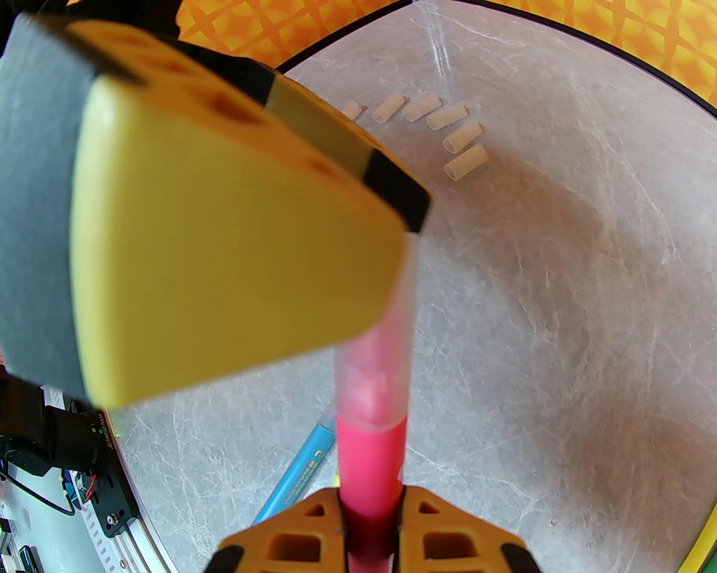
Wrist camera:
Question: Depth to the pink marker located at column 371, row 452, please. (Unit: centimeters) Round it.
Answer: 7 cm

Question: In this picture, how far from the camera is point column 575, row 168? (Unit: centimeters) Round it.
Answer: 25 cm

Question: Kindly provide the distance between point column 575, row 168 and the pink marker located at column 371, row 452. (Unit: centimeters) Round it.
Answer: 28 cm

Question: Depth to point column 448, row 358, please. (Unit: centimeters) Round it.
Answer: 23 cm

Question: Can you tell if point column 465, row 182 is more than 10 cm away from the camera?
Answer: yes

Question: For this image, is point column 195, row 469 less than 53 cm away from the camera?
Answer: yes

